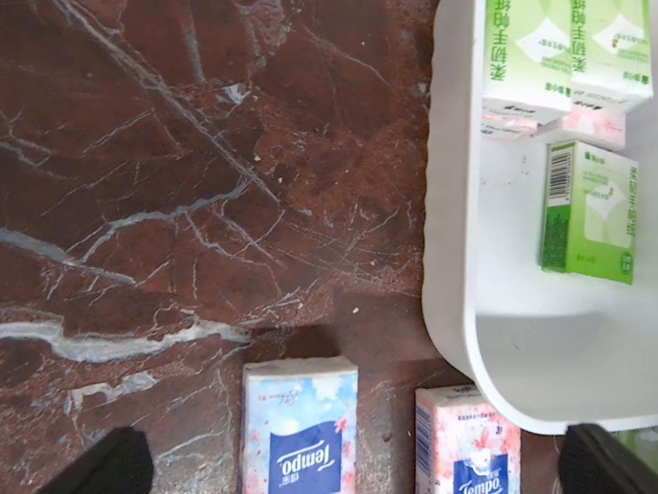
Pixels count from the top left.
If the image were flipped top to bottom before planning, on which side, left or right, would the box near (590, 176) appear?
right

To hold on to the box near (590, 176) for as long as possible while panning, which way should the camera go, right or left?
right

